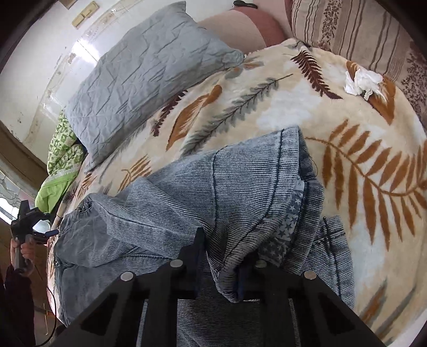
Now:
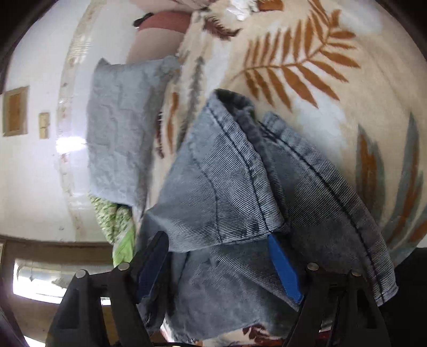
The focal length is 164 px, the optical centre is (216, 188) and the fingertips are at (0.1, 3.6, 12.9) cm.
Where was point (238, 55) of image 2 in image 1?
[324, 119]
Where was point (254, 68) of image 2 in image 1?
[339, 151]
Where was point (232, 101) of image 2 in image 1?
[301, 160]
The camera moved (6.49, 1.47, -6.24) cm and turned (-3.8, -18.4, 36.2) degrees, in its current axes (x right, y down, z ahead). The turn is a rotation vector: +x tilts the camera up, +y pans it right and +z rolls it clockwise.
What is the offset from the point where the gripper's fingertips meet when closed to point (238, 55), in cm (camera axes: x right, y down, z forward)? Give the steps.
In image 1: (324, 119)
Lens distortion: too large to triangulate
Depth by eye ≈ 17.0 cm
Right of the camera ≈ 3.0 cm
Down from the camera ≈ -18.3 cm
From the fingertips = (right, down, depth) - fingertips = (3.0, -18.3, 17.0) - (0.1, 3.6, 12.9) = (2.9, -21.9, 4.1) cm
Between the fingers? no
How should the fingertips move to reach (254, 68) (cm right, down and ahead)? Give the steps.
In image 1: (339, 151)
Lens distortion: too large to triangulate
Depth by eye ≈ 14.8 cm
Right of the camera ≈ 4.4 cm
Down from the camera ≈ -13.8 cm
From the fingertips = (right, down, depth) - fingertips = (4.4, -13.8, 14.8) - (0.1, 3.6, 12.9) = (4.3, -17.4, 1.9) cm
Between the fingers? no
